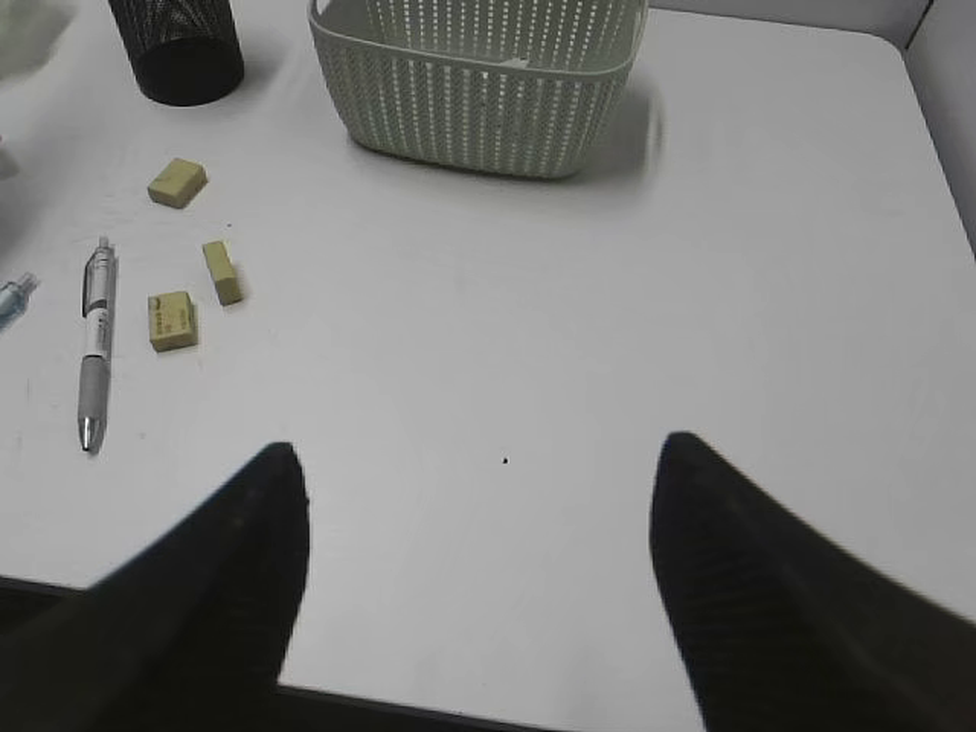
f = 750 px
- jaws-to-basket located at <507, 87> translation: right 2.0cm, up 2.4cm and forward 36.1cm
